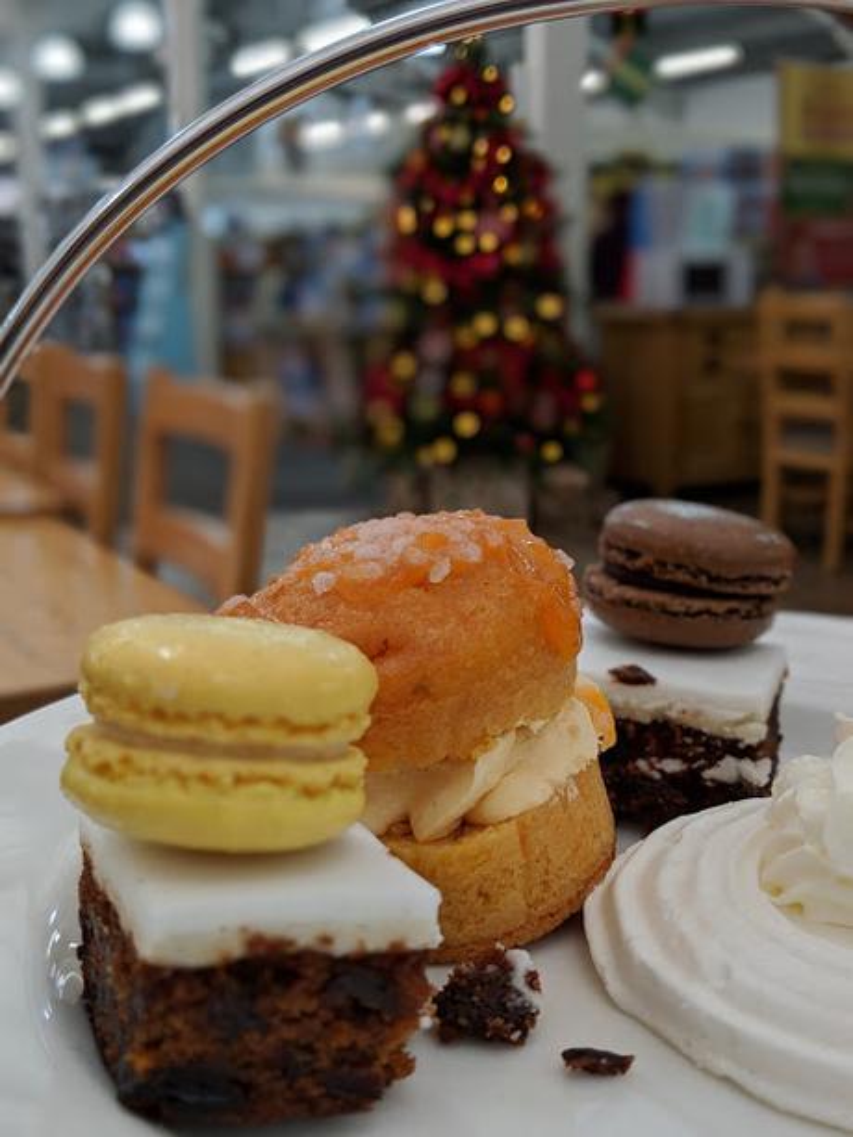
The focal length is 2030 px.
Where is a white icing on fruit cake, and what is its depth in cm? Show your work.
Position in the image: (262, 898)
Opposite edges: (99, 883), (436, 906)
Span in pixels = sqrt((436 - 99)**2 + (906 - 883)**2) = 338 px
Real span ~ 4.8 cm
Distance = focal length * real span / span in pixels = 2030 * 4.8 / 338 = 28.8 cm
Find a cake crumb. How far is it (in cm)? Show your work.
Position in the image: (490, 998)
Opposite edges: (438, 1026), (538, 974)
Span in pixels = sqrt((538 - 438)**2 + (1026 - 974)**2) = 113 px
Real span ~ 1.8 cm
Distance = focal length * real span / span in pixels = 2030 * 1.8 / 113 = 32.3 cm
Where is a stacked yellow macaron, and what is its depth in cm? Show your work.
Position in the image: (221, 731)
Opposite edges: (76, 728), (358, 735)
Span in pixels = sqrt((358 - 76)**2 + (735 - 728)**2) = 282 px
Real span ~ 4.0 cm
Distance = focal length * real span / span in pixels = 2030 * 4.0 / 282 = 28.8 cm
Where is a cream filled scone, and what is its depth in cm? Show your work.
Position in the image: (470, 713)
Opposite edges: (395, 520), (547, 928)
Span in pixels = sqrt((547 - 395)**2 + (928 - 520)**2) = 435 px
Real span ~ 7.7 cm
Distance = focal length * real span / span in pixels = 2030 * 7.7 / 435 = 35.9 cm
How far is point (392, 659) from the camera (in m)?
0.347
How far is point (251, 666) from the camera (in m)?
0.288
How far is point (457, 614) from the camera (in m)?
0.352
